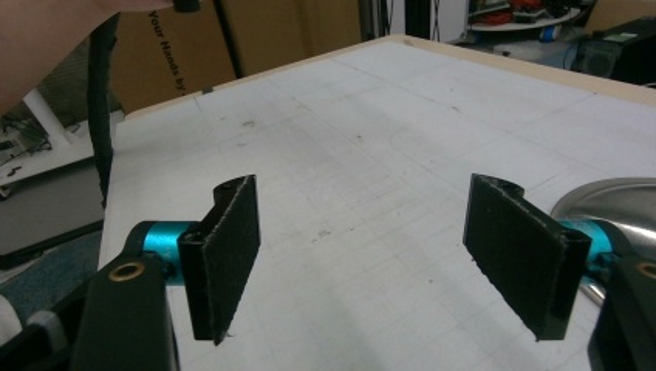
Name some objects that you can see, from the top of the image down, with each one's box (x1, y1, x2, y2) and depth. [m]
brown cardboard box: [218, 0, 360, 76], 1.711 m
brown cardboard box: [110, 2, 235, 113], 1.533 m
black electronic device: [514, 9, 546, 23], 2.589 m
black electronic device: [571, 15, 656, 85], 1.286 m
silver metal bowl: [551, 178, 656, 305], 0.218 m

